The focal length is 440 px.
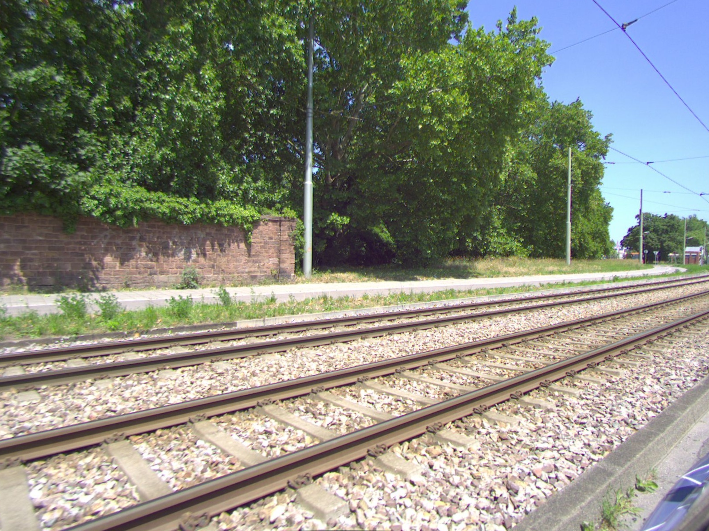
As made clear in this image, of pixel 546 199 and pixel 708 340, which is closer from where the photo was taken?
pixel 708 340

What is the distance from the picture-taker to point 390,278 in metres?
19.3

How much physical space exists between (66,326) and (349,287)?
9.13 m

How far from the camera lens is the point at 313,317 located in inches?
382

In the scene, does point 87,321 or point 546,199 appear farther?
point 546,199

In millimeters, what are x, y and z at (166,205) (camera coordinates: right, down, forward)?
(-5484, -1685, 12675)

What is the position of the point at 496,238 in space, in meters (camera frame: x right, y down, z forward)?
(13.26, -2.40, 41.38)

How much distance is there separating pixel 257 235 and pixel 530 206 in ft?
119

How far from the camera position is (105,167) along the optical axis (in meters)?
12.9

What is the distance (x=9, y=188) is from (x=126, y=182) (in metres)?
3.15

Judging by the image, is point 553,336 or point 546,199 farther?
point 546,199

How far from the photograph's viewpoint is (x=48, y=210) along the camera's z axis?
10.9m

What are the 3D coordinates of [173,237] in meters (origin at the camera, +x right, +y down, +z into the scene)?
(-5.52, -0.83, 13.28)

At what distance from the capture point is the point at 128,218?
1223cm

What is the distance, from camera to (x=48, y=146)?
1277 centimetres

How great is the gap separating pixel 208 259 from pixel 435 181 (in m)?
13.6

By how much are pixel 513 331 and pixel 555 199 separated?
40122 millimetres

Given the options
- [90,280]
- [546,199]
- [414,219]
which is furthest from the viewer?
[546,199]

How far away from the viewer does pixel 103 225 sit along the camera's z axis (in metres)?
12.1

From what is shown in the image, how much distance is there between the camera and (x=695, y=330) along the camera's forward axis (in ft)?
27.9

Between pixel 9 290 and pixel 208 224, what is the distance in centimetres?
541

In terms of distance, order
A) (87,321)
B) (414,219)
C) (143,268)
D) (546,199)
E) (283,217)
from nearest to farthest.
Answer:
(87,321), (143,268), (283,217), (414,219), (546,199)

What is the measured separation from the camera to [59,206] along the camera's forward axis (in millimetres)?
11019
